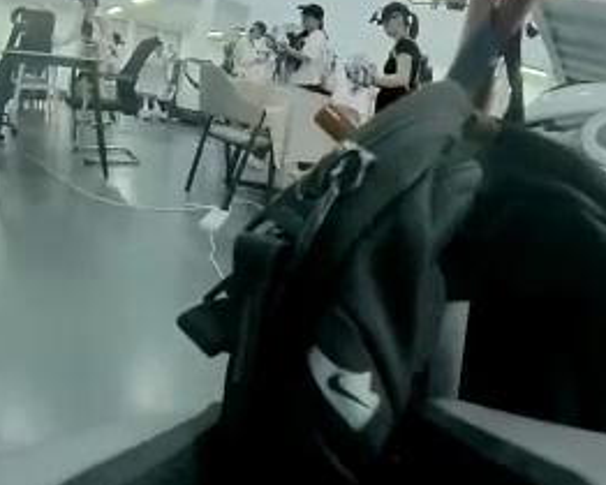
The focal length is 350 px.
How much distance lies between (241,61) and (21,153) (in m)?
2.591

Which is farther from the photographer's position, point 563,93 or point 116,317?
point 116,317

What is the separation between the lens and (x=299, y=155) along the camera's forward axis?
206.1cm

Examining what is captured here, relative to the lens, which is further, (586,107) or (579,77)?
(579,77)

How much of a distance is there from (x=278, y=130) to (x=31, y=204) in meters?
1.432

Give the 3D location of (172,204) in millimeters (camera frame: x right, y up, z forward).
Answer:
(-760, 220, 1957)

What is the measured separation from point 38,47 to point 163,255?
3174mm

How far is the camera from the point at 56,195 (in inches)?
71.04

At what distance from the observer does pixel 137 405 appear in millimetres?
800

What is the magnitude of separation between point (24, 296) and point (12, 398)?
0.460 m

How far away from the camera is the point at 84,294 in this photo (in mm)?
1133

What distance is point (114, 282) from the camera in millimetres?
1225

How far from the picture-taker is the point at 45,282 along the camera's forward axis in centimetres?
113.4

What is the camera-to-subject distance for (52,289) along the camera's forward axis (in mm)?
1112

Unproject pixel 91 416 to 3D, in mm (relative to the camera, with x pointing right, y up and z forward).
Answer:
(-522, -429, 739)

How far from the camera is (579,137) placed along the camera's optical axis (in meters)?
0.681

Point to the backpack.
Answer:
(359, 347)

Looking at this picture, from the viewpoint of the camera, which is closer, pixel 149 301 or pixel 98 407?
pixel 98 407
